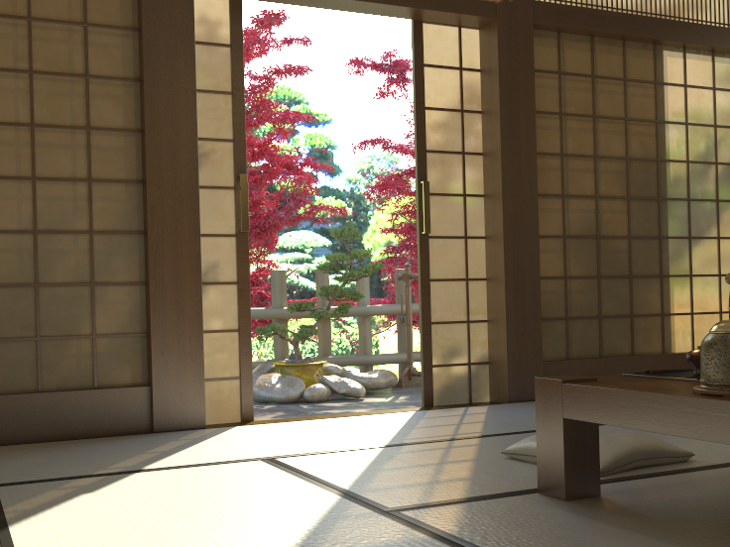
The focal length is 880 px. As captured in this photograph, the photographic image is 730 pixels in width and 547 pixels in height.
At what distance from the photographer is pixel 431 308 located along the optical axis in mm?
5118

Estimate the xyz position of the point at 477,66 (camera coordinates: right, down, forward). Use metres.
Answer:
(0.67, -1.23, 5.33)

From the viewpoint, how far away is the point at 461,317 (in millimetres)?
5200

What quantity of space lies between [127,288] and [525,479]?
2.26 m

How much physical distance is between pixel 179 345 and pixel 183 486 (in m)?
1.47

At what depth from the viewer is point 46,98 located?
4136 mm

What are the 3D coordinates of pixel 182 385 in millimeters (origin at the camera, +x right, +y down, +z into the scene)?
(-894, 550, 4255)

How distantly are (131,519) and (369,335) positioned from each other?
542 centimetres

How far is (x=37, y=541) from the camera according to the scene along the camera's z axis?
2198 mm

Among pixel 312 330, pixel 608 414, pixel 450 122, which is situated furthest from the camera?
pixel 312 330

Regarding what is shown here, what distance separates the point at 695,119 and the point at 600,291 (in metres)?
1.40

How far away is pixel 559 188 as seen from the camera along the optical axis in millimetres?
5418

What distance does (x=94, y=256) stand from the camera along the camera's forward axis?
4198mm

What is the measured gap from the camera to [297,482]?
9.49ft

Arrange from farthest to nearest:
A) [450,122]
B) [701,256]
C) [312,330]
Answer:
1. [312,330]
2. [701,256]
3. [450,122]

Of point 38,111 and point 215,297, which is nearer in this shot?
point 38,111

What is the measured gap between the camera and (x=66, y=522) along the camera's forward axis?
2393 millimetres

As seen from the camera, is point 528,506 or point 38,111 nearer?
point 528,506

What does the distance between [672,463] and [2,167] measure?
123 inches

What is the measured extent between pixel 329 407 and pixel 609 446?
10.5 ft

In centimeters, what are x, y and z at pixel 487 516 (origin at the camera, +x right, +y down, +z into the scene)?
(33, 66, 236)

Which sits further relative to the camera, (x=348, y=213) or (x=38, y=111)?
(x=348, y=213)

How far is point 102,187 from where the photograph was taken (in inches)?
166
